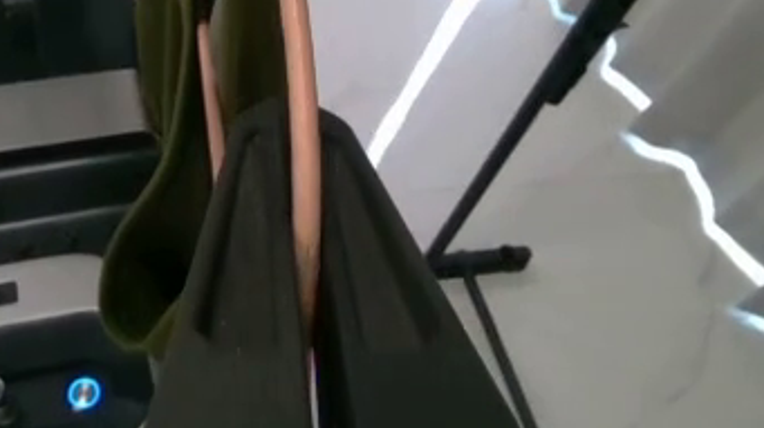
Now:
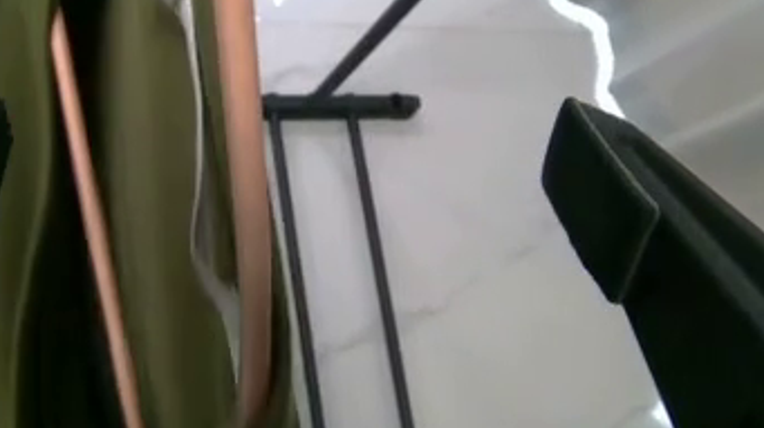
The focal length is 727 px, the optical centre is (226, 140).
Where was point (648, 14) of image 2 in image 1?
[730, 147]
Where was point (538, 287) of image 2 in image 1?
out of view
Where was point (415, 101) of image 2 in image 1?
[526, 252]
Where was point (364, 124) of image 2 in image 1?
[480, 279]
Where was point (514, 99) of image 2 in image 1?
[622, 241]
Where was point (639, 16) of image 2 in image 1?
[723, 150]
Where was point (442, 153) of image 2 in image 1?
[564, 300]
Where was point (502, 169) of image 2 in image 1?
[630, 310]
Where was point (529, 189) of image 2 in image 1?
[664, 328]
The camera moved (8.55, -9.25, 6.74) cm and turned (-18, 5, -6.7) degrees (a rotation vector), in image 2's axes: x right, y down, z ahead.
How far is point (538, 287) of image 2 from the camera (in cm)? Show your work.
Same point in image 1: out of view, so can't triangulate
Depth ~ 123.7 cm
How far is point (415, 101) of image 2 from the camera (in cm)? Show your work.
Same point in image 1: (526, 252)
Lens distortion: small
Without the rotation = (526, 252) rotated by (18, -5, 6.7) degrees = (451, 52)
Shift in y = 52 - 101 = -49 px
Pixels from centre = 52 - 140 = -88 px
Depth = (focal length * move down - pixels from centre * move ahead) / shift = (727 * (-9.25) - (-88) * 6.74) / (-49) = (-6724.75 - (-593.12)) / (-49) = -6131.63 / (-49) = 125.1 cm
